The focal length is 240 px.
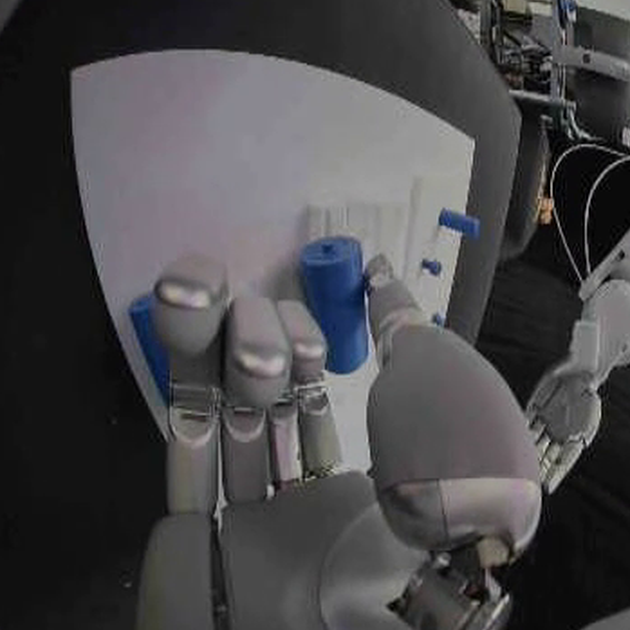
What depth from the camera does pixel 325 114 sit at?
0.119 m

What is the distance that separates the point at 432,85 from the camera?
0.167 m

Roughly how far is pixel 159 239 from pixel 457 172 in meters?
0.291

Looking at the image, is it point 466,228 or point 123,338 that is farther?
point 466,228

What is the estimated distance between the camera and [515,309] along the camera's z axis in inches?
60.45

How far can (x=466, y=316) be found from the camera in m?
0.474

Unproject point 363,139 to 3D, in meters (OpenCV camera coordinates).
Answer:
(0.029, -0.091, 0.140)

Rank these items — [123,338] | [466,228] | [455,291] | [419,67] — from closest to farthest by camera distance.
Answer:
[123,338] → [419,67] → [466,228] → [455,291]

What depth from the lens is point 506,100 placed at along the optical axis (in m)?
0.296

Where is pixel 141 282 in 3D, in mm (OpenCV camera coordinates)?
(-77, -12, 93)

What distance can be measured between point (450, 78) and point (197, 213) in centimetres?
25.5

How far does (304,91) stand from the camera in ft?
0.351

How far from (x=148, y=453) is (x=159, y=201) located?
0.368ft

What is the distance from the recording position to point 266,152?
10.9 centimetres

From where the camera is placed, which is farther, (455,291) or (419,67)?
(455,291)

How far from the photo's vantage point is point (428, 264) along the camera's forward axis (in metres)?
0.226

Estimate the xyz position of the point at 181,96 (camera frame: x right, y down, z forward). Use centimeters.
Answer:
(-5.6, -7.1, 7.7)

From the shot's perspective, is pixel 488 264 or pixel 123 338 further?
pixel 488 264

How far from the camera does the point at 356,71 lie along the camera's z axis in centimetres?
12.1

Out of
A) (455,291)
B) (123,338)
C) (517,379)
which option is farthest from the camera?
(517,379)

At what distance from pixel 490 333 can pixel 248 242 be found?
171.4 cm

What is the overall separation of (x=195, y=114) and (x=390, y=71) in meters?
0.135

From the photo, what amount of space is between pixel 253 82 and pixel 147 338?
0.327 feet
